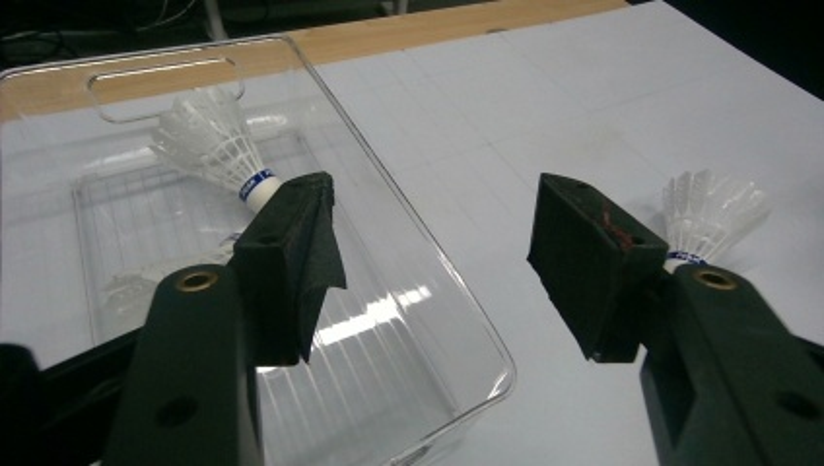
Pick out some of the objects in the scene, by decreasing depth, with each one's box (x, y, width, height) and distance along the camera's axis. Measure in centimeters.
white shuttlecock: [663, 171, 107, 101], 27.2 cm
white shuttlecock: [152, 87, 130, 127], 24.4 cm
clear plastic tray: [0, 37, 515, 429], 23.0 cm

